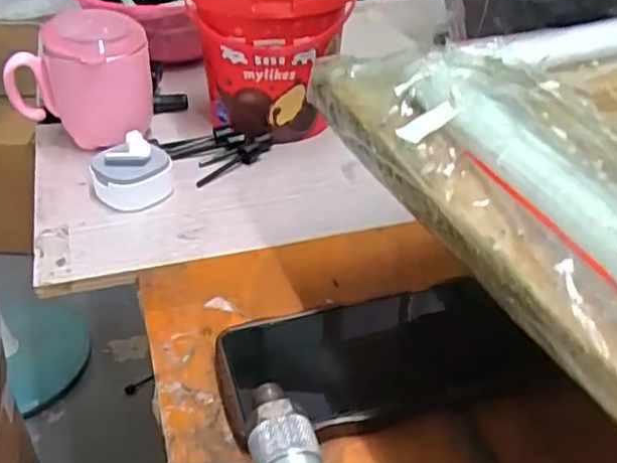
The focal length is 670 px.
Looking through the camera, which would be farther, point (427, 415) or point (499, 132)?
point (427, 415)

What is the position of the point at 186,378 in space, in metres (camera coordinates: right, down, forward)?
(-0.065, 0.078, 0.349)

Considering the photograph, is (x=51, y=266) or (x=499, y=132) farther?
(x=51, y=266)

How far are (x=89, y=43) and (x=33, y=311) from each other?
97.1 cm

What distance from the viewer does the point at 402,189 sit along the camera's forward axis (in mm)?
281

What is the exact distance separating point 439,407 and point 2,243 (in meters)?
1.55

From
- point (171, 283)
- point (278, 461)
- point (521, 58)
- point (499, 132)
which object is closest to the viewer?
point (278, 461)

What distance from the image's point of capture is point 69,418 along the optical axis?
1227 mm

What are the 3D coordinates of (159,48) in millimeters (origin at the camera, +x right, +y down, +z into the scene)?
(-148, -181, 659)

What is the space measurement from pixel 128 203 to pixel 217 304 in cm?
13.1

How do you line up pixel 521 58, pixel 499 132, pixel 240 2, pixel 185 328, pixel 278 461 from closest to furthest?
1. pixel 278 461
2. pixel 499 132
3. pixel 521 58
4. pixel 185 328
5. pixel 240 2

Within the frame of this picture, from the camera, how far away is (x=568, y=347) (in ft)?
0.62

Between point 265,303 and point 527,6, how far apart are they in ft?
0.80

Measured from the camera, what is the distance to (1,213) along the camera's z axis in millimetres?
1587

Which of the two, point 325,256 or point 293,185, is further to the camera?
point 293,185

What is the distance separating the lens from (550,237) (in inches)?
8.45

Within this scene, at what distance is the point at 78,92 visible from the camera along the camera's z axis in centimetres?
51.6

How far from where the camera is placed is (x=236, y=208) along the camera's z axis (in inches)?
19.11

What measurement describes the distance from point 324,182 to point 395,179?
233 millimetres

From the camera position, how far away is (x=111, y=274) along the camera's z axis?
1.392 ft

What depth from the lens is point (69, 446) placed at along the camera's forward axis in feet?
4.01

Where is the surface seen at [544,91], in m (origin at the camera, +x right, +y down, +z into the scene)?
(0.104, -0.062, 0.302)

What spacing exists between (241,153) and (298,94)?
66 millimetres
